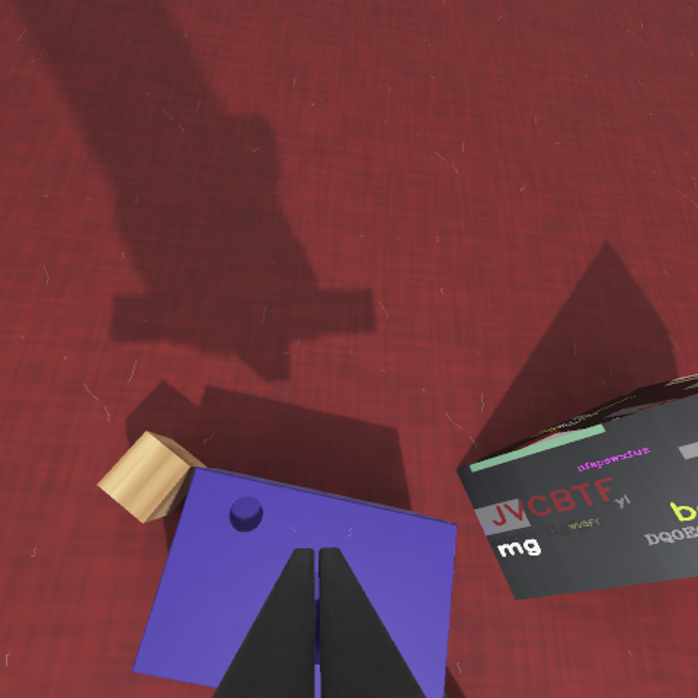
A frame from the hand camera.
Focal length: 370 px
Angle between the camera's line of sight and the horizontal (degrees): 69°
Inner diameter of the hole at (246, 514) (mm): 11 mm
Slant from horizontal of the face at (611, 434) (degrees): 41°
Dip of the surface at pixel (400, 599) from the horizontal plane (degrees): 0°
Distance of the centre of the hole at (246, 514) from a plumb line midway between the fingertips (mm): 22 mm
